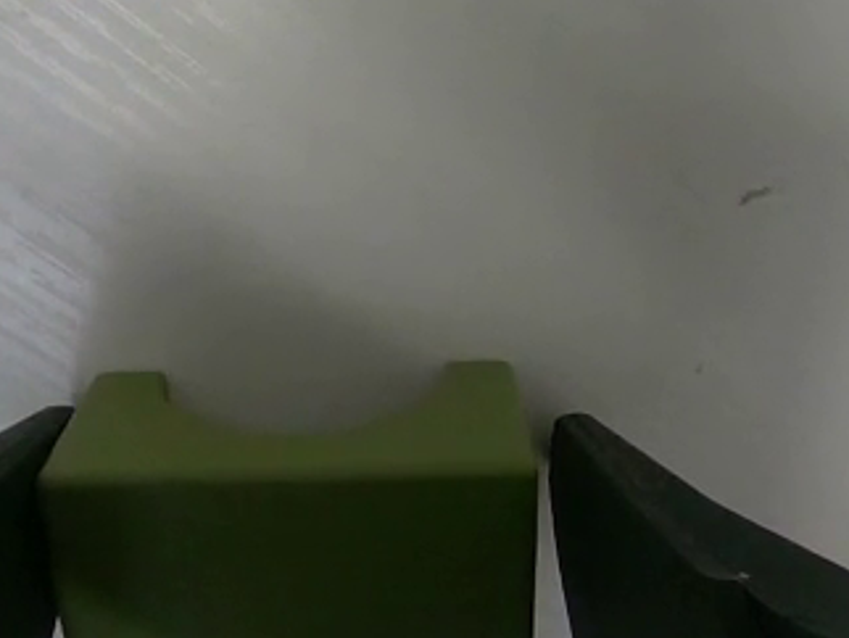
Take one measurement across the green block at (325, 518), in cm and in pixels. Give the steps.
True size ≈ 5.9 cm
Opposite edges: (47, 528), (535, 511)
Size in the image = √((535 − 47)² + (528 − 511)²) = 488 px
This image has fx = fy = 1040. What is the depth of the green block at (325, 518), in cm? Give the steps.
Depth = focal length × true size / size in the image = 1040 × 5.9 / 488 = 12.6 cm
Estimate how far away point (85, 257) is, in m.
0.142
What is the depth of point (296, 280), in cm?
14.2
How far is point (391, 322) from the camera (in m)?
0.144
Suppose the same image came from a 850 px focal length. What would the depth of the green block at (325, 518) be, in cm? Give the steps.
Depth = focal length × true size / size in the image = 850 × 5.9 / 488 = 10.3 cm
